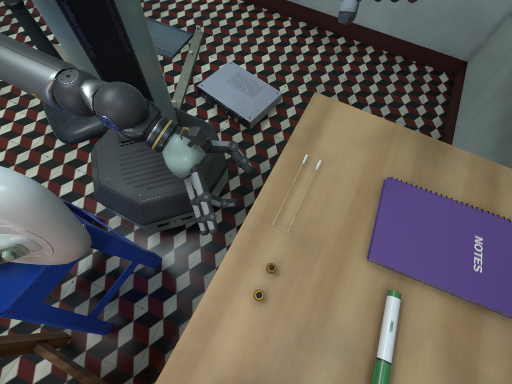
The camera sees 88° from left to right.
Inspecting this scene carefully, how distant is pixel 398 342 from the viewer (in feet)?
1.135

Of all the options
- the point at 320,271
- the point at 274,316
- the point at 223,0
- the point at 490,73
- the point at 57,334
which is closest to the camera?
the point at 274,316

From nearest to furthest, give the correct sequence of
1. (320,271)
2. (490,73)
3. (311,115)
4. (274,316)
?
(274,316)
(320,271)
(311,115)
(490,73)

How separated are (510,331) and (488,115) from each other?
114.6 cm

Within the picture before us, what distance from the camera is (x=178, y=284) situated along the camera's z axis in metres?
1.075

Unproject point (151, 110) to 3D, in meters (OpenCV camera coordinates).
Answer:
(-0.172, -0.134, 0.435)

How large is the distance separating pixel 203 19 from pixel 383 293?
2.053 meters

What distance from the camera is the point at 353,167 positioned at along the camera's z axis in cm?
46.1

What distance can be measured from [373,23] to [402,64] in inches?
12.72

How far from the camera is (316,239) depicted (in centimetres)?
40.1

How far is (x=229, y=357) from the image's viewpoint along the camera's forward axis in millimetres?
329

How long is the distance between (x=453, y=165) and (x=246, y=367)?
1.560ft

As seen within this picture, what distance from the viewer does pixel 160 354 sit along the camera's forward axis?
38.09 inches

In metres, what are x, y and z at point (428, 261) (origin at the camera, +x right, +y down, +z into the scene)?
(0.250, 0.101, 0.383)

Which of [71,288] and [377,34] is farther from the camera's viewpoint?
[377,34]

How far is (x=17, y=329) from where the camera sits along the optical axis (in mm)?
978

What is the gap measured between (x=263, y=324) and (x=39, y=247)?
436 millimetres

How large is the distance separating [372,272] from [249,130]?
1161mm

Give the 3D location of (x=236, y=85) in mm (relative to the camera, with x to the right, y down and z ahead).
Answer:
(-109, -596, 1476)

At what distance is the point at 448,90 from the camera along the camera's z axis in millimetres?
1651

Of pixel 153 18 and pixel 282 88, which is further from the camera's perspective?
pixel 153 18

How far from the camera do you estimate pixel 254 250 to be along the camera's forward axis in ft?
1.275
